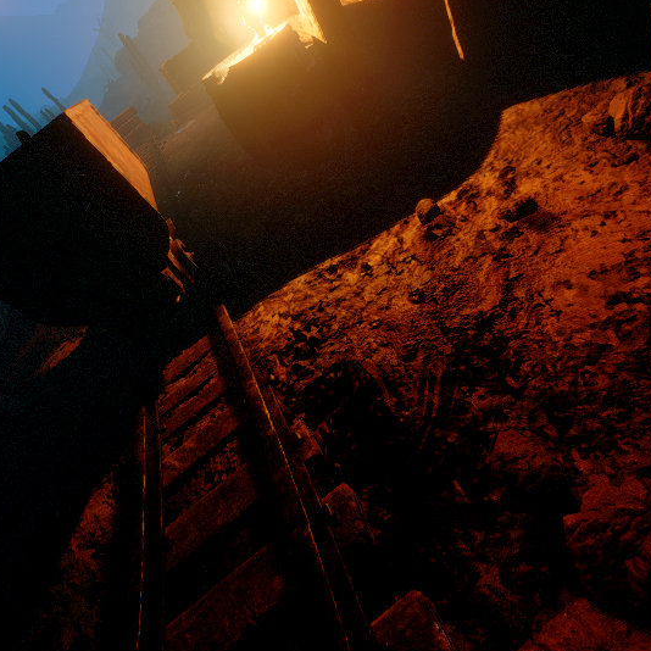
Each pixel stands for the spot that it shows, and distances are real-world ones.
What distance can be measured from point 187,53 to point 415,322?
9.11 meters

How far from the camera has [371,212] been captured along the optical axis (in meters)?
2.61

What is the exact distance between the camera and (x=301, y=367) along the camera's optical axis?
6.35ft

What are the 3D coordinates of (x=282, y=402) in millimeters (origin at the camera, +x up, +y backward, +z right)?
(-370, -1897, -212)

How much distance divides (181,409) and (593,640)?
203 cm

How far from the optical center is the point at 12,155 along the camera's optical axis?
6.11 ft

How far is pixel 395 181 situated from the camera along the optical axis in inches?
109

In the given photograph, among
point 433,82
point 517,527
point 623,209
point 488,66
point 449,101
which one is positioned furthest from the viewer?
point 433,82

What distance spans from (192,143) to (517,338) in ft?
23.7

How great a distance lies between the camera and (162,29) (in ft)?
102

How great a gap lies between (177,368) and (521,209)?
225cm

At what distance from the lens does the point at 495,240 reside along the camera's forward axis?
6.30ft

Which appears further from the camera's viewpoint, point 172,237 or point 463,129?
point 172,237

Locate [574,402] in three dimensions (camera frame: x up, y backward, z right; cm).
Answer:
(-26, -135, 84)

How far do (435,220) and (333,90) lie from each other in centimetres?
214

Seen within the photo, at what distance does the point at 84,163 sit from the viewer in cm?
201

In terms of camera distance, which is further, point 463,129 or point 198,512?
point 463,129

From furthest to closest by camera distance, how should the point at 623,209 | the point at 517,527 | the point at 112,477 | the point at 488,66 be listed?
the point at 488,66 → the point at 112,477 → the point at 623,209 → the point at 517,527

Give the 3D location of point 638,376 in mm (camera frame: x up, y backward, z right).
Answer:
(-160, -1297, 1006)

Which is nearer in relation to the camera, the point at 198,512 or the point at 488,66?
the point at 198,512

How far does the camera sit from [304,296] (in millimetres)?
2261

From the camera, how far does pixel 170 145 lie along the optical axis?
784 centimetres

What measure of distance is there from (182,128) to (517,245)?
874 centimetres
